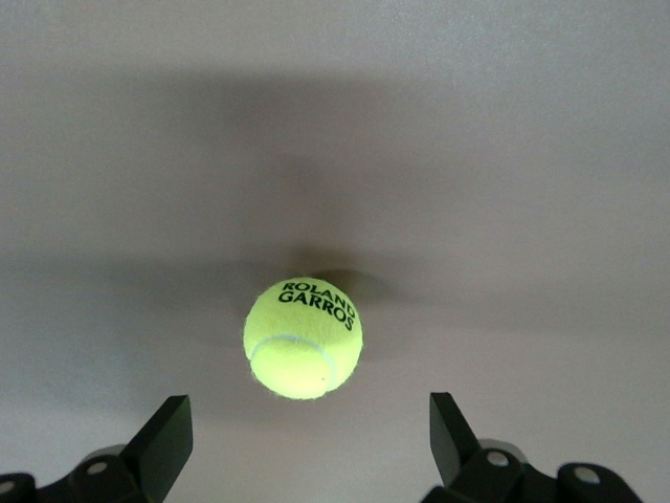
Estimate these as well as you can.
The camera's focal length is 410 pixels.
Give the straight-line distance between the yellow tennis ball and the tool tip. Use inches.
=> 1.8
